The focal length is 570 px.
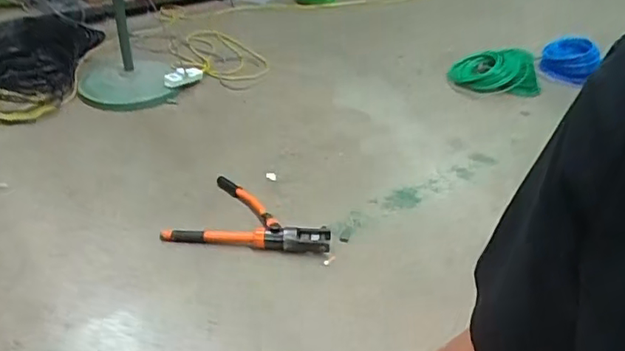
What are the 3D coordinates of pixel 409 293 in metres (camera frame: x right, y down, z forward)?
(0.239, 0.289, 1.394)

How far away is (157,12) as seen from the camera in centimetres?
254.2

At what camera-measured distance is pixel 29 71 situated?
2133 mm

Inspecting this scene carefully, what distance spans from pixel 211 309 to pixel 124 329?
197mm

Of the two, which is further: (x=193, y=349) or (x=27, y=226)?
(x=27, y=226)

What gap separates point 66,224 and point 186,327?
1.604 feet

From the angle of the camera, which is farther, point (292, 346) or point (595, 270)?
point (292, 346)

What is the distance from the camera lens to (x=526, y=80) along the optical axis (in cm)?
269.8

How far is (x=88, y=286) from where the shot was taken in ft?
4.438

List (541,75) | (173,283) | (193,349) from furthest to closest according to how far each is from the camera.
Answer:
(541,75)
(173,283)
(193,349)

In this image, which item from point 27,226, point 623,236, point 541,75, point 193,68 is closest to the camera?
point 623,236

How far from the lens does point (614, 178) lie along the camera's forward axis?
239mm

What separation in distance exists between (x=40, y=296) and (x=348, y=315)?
2.366ft

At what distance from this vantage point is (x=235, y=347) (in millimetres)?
1234

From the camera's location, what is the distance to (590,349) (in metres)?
0.254

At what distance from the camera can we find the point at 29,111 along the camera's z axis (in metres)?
1.986

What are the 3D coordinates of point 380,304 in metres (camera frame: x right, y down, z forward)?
(0.165, 0.311, 1.371)

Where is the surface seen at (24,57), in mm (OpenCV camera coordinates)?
(-1029, -420, 2025)

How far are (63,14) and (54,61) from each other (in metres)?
0.490

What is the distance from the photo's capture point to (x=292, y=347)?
1247mm

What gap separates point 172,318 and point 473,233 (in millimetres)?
809

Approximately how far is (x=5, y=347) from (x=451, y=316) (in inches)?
39.04

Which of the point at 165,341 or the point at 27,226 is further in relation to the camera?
the point at 27,226
